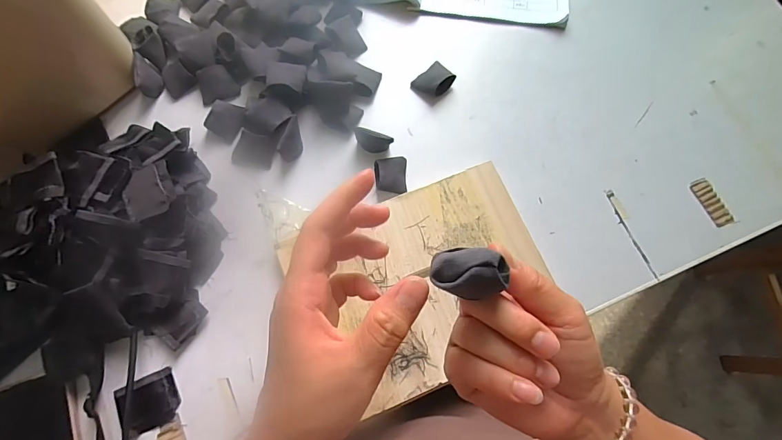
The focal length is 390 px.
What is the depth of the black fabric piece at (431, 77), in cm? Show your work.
Edge pixels: (440, 63), (413, 90)
Real size ≈ 4.6 cm
Size in pixels = √((440 - 413)² + (90 - 63)²) = 38 px
Distance from the camera = focal length · real size / size in pixels = 390 · 4.6 / 38 = 47.2 cm
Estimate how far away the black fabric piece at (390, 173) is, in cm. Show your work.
Edge pixels: (398, 156), (398, 194)
Real size ≈ 4.2 cm
Size in pixels = 194 - 156 = 38 px
Distance from the camera = focal length · real size / size in pixels = 390 · 4.2 / 38 = 43.1 cm
